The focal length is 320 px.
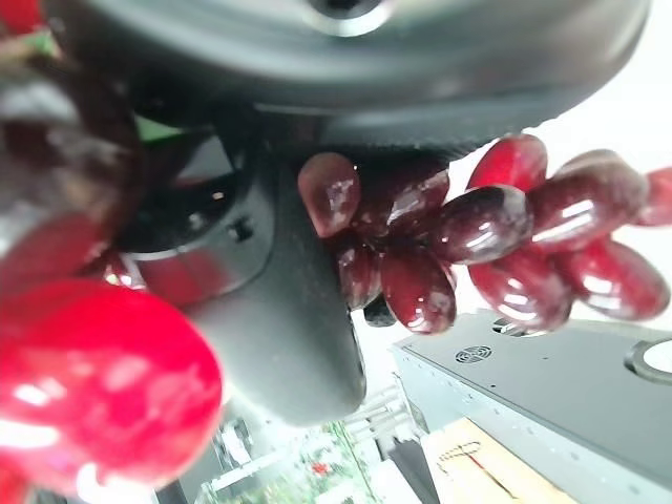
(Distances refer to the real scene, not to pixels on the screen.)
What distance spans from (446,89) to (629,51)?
40 millimetres

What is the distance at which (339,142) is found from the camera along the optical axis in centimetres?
7.3

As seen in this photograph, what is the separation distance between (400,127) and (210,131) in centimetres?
4.3

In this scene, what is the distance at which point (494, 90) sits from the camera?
0.065 meters

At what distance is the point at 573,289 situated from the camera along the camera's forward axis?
93 millimetres

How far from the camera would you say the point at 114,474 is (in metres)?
0.064

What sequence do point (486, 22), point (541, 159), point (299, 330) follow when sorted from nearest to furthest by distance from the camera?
point (486, 22), point (299, 330), point (541, 159)

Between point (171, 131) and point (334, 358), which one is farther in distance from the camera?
point (334, 358)

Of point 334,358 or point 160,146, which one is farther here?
point 334,358

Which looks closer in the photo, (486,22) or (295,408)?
(486,22)

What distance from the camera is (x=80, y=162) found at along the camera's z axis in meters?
0.060

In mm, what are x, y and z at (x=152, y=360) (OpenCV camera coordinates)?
(-38, 20, 68)

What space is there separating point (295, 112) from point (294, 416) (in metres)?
0.084

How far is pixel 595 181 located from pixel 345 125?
0.077m

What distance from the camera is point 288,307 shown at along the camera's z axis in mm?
71

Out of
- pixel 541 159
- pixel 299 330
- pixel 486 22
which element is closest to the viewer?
pixel 486 22

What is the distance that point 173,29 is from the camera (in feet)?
0.181

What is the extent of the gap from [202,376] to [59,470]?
0.028 meters

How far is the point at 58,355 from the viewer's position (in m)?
0.060

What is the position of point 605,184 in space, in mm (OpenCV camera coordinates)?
(79, -23, 89)

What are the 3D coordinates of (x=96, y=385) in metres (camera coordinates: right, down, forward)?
(-0.037, 0.019, 0.050)

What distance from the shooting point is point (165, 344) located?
7.0 centimetres

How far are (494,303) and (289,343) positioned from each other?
0.215 ft
